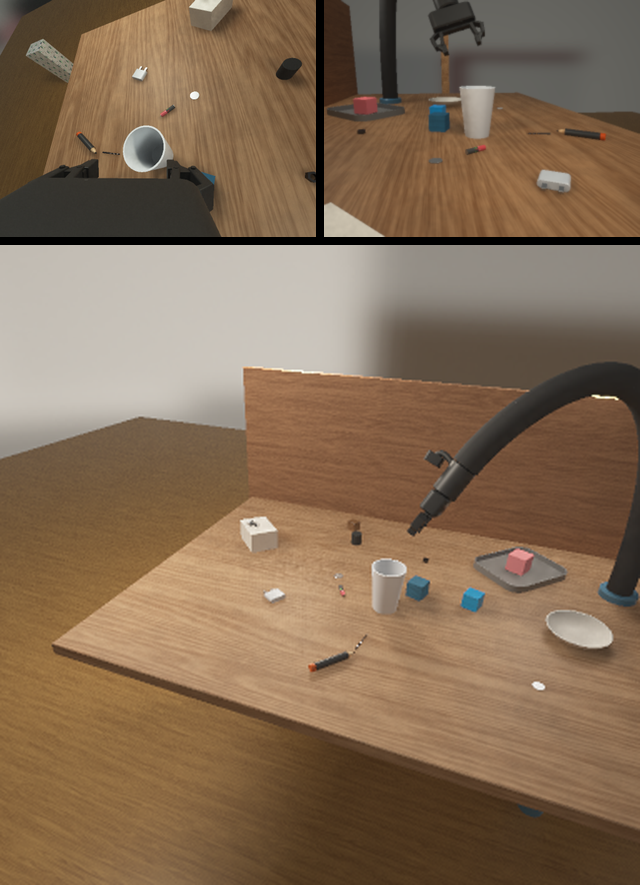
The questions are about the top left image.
Q1. If we only count the gripper's forward direction, how far is the cylinder at (288,68) from the fingertips? Report lengths in inches. Number only.
A1. 6.3

Q2. If we only count the gripper's forward direction, how far is the marker at (85,142) from the fingertips? Report lengths in inches. Number only.
A2. 10.5

Q3. If we only count the gripper's forward direction, how far is the nut at (308,177) from the fingertips? Report lengths in inches. Number only.
A3. 3.6

Q4. If we only count the gripper's forward direction, how far is the coin at (194,96) from the fingertips? Report lengths in inches. Number only.
A4. 9.3

Q5. If we only count the gripper's forward direction, how far is the cup at (146,149) from the fingertips? Report lengths in inches. Number only.
A5. 7.0

Q6. If we only count the gripper's forward direction, how far is the charger at (140,74) from the fingertips? Report lengths in inches. Number only.
A6. 12.6

